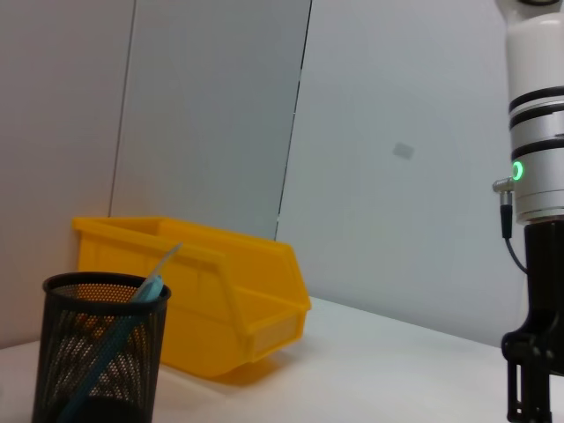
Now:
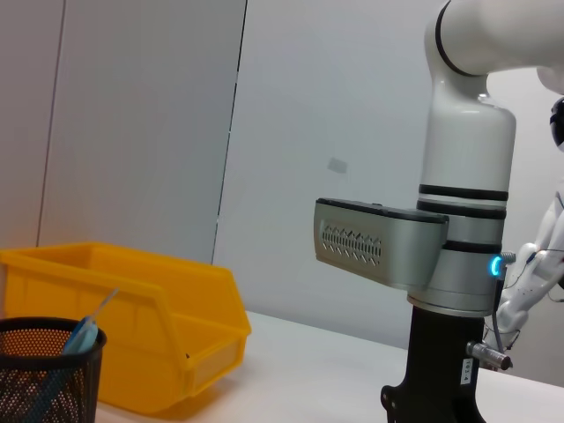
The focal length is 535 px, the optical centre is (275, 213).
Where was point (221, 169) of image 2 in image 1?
[285, 154]
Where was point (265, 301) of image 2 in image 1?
[326, 287]
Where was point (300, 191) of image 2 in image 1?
[364, 176]
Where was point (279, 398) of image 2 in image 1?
[338, 375]
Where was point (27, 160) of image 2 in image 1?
[102, 133]
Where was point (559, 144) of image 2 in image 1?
out of view
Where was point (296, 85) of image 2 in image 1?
[362, 69]
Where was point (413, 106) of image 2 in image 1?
[486, 87]
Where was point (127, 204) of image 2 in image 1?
[193, 182]
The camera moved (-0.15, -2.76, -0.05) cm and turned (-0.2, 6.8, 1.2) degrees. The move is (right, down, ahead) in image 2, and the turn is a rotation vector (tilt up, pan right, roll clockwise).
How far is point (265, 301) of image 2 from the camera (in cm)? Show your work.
Same point in image 1: (326, 287)
Lens distortion: small
Without the rotation = (326, 287) rotated by (0.2, -6.8, -1.2) degrees = (264, 284)
Disparity in y = 284 - 301 = -17 px
Pixels from centre = 284 - 213 = 71 px
Depth = (focal length * move down - pixels from centre * move ahead) / disparity = (535 * (-2.76) - 71 * (-0.05)) / (-17) = (-1476.6 - (-3.55)) / (-17) = -1473.05 / (-17) = 86.6 cm
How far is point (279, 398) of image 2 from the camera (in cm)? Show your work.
Same point in image 1: (338, 375)
Lens distortion: small
Without the rotation = (338, 375) rotated by (0.2, -6.8, -1.2) degrees = (278, 371)
Disparity in y = 371 - 398 = -27 px
Pixels from centre = 371 - 213 = 158 px
Depth = (focal length * move down - pixels from centre * move ahead) / disparity = (535 * (-2.76) - 158 * (-0.05)) / (-27) = (-1476.6 - (-7.9)) / (-27) = -1468.7 / (-27) = 54.4 cm
